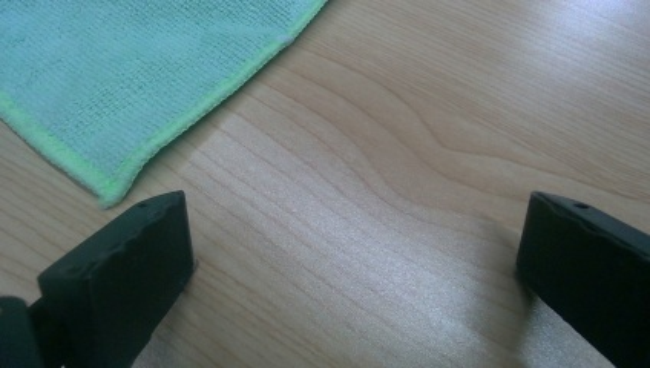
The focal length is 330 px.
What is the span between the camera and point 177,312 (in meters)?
0.092

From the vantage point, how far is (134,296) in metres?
0.063

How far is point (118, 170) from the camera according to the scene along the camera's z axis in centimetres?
11.0

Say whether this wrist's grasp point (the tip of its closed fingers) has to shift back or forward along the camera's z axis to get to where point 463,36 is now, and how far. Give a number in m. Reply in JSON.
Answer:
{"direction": "forward", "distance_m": 0.026}

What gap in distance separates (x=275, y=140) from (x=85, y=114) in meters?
0.071

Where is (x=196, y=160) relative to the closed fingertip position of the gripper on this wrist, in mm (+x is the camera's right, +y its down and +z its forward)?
(-52, -14, 0)

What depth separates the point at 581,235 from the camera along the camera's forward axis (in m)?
0.066

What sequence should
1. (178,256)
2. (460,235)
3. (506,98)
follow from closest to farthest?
(178,256) < (460,235) < (506,98)

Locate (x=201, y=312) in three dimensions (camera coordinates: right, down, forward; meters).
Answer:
(-0.034, 0.036, 0.092)

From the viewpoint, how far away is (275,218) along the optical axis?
10.4cm

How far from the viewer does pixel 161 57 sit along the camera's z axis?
0.434 ft

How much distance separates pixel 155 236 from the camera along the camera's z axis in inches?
2.73

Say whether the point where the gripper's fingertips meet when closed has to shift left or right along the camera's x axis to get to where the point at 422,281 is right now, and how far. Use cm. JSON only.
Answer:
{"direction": "right", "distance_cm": 1.9}

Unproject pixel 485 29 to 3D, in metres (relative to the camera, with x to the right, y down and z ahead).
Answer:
(0.068, -0.065, 0.140)

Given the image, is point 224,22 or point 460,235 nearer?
point 460,235

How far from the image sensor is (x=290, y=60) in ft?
0.434

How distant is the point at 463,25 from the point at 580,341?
122 millimetres

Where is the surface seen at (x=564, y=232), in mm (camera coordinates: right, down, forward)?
(51, 10, 70)

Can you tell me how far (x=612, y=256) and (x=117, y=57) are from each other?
0.166 m

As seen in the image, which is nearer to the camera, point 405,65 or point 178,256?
point 178,256

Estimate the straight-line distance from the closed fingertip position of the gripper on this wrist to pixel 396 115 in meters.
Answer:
0.036

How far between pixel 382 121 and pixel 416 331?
69 mm

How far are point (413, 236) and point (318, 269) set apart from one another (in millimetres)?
30

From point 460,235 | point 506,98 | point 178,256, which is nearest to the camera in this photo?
point 178,256

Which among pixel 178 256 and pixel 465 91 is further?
pixel 465 91

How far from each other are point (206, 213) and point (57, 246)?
0.147ft

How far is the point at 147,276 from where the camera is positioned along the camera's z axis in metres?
0.067
